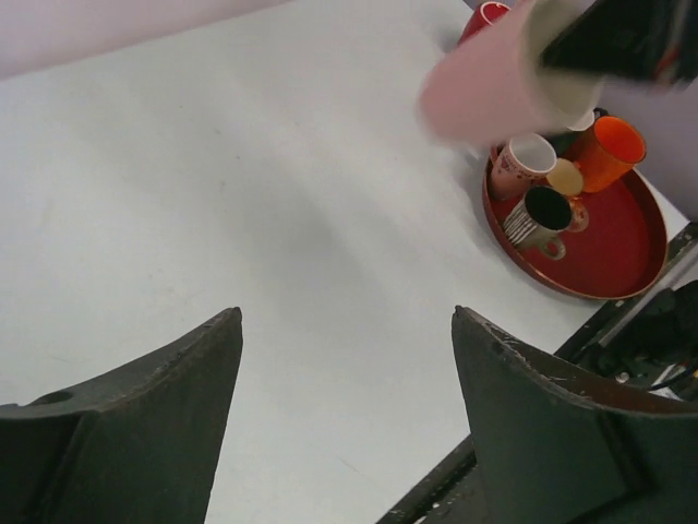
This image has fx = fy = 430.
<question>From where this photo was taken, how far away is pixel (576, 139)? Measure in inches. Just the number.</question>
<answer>24.1</answer>
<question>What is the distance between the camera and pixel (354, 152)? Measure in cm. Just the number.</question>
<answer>61.8</answer>
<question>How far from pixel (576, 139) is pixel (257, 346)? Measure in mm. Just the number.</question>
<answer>527</answer>
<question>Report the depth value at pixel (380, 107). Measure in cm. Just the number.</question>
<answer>66.6</answer>
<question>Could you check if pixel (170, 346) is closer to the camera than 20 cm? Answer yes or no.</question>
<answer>yes</answer>
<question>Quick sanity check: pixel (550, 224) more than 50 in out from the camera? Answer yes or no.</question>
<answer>no</answer>
